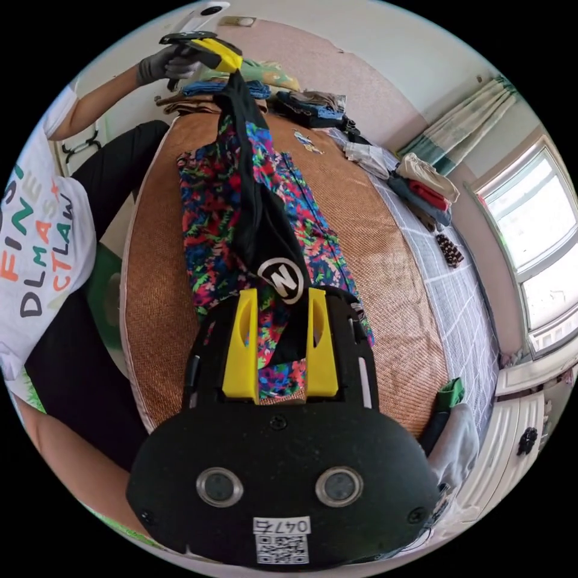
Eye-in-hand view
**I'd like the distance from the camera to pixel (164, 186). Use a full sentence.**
Pixel (164, 186) lies at roughly 272mm from the camera.

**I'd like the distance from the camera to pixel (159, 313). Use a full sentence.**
Pixel (159, 313) lies at roughly 213mm from the camera.

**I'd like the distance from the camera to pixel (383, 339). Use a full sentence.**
Pixel (383, 339) lies at roughly 371mm from the camera.

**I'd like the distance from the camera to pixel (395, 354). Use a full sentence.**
Pixel (395, 354) lies at roughly 373mm from the camera.

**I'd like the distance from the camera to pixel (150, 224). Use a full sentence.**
Pixel (150, 224) lies at roughly 241mm from the camera.

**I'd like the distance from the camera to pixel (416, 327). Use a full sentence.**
Pixel (416, 327) lies at roughly 440mm from the camera.

